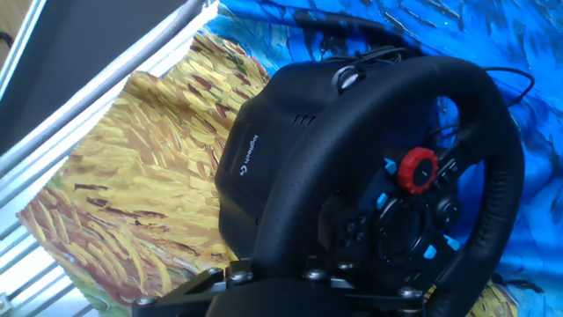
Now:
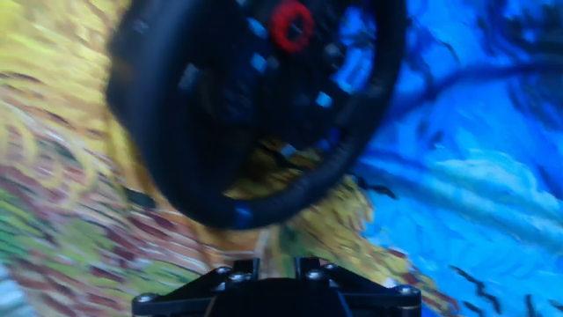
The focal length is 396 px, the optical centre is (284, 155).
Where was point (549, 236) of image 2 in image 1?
out of view
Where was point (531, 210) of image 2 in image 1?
out of view
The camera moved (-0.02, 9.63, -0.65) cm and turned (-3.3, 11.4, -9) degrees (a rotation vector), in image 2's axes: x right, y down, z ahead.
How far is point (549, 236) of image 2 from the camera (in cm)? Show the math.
Same point in image 1: out of view, so can't triangulate
Estimated depth ≈ 52.3 cm
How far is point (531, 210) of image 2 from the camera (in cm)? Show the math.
Same point in image 1: out of view, so can't triangulate
Estimated depth ≈ 52.0 cm
